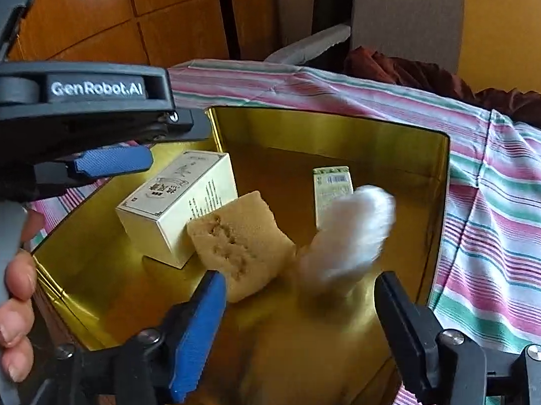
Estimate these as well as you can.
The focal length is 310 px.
the yellow sponge measured width (mm): 56
true distance the yellow sponge located at (x=240, y=241) to the striped bedspread located at (x=520, y=277) (mm): 215
closest to lens, the striped bedspread or the shallow gold metal tray: shallow gold metal tray
